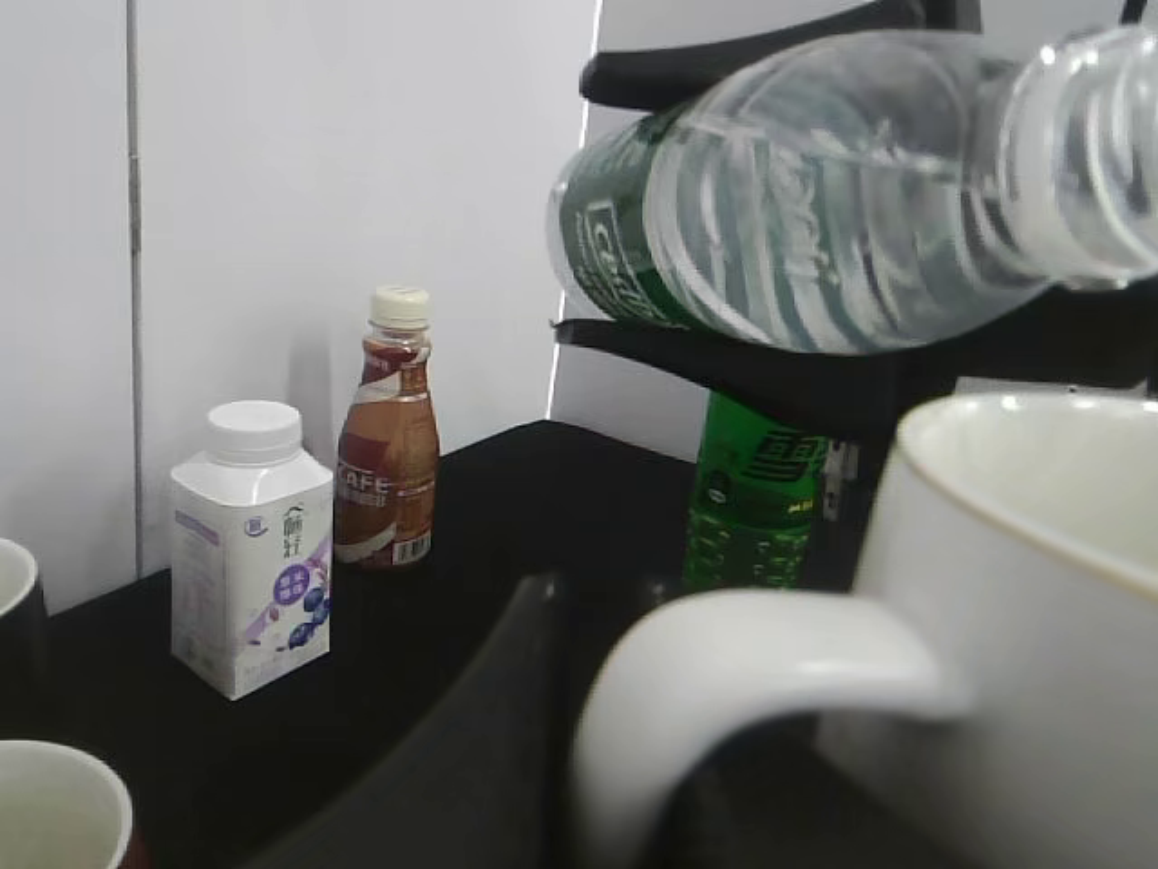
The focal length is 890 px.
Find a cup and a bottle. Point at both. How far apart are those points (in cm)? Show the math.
Cup: pixel (66, 810), depth: about 24.8 cm
Bottle: pixel (388, 448), depth: about 50.6 cm
Gap in the image plane: about 9.3 cm
Depth gap = 50.6 - 24.8 = 25.8 cm
Distance = sqrt(gap in the image plane^2 + depth gap^2) = sqrt(9.3^2 + 25.8^2) = 27.4 cm
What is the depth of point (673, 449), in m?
0.79
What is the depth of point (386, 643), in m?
0.46
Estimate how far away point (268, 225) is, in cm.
50.5
